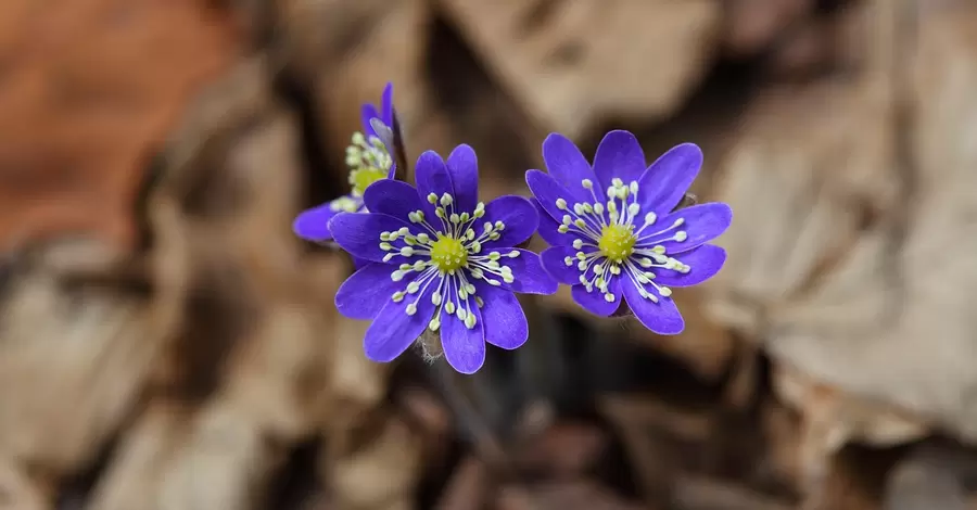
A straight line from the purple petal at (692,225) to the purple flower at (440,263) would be 3.1 cm long.
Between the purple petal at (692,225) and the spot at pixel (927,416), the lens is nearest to the purple petal at (692,225).
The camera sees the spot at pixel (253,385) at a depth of 19.0 cm.
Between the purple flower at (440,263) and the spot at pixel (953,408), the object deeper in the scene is the spot at pixel (953,408).
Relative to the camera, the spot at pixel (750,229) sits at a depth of 18.5 cm.
